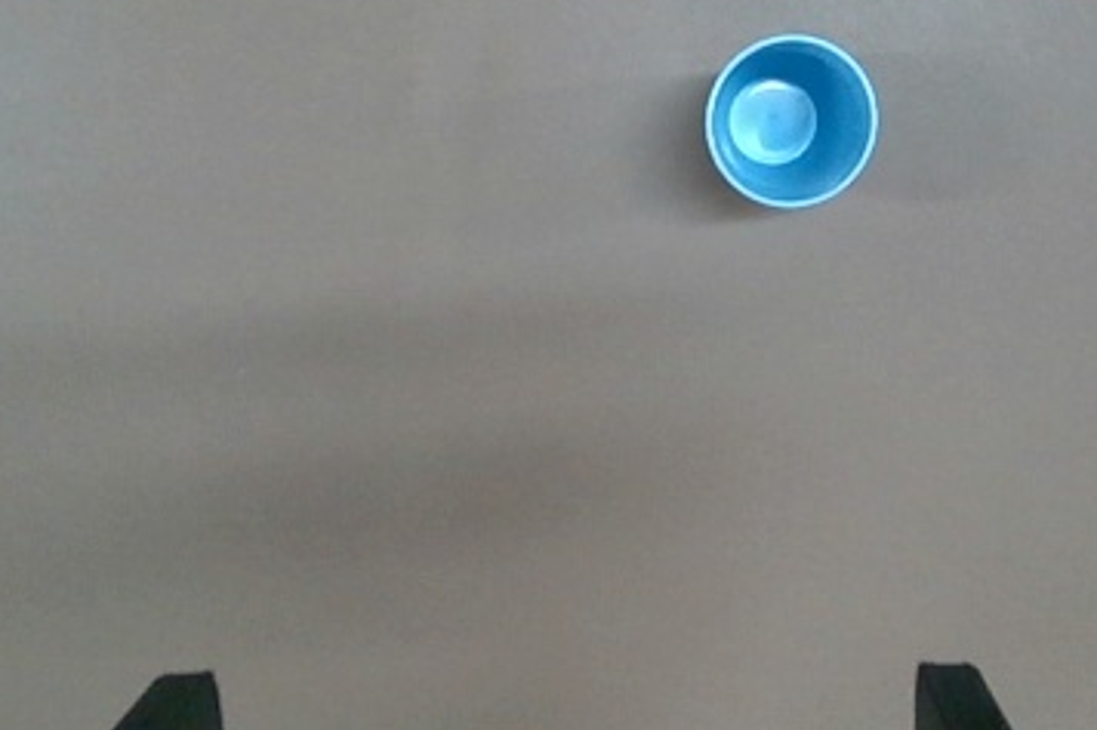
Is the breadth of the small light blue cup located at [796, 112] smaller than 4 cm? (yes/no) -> No.
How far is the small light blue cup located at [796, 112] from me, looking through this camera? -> 63.1 cm.
